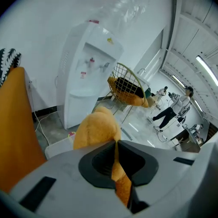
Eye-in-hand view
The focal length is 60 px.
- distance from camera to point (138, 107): 207 cm
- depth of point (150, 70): 248 cm
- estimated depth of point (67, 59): 27 cm
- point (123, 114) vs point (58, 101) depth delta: 81 cm
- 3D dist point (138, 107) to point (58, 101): 214 cm
